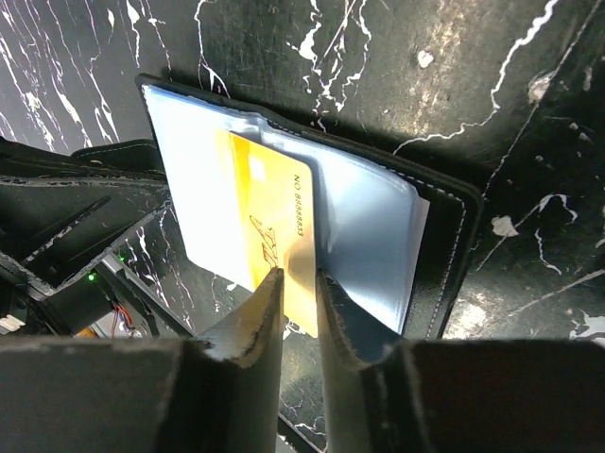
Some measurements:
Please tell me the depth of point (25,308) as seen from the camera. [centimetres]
The camera is 17.5 centimetres from point (25,308).
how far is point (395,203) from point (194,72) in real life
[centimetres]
I get 10.1 centimetres.
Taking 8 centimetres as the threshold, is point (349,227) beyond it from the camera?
Yes
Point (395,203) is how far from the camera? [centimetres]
Depth: 11.0 centimetres.
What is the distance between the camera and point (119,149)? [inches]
About 7.9 inches from the camera.
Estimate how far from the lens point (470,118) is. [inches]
3.6 inches from the camera.
